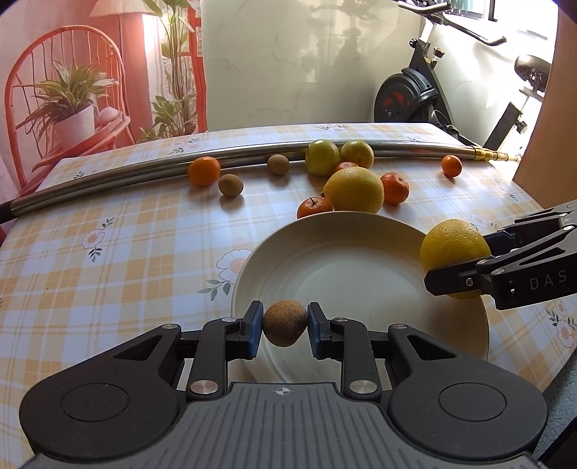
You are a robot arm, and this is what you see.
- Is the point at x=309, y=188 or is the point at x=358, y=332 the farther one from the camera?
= point at x=309, y=188
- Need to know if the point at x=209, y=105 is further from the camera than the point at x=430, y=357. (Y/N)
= Y
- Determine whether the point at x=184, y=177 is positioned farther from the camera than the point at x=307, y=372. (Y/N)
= Y
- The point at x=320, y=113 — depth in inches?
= 56.2
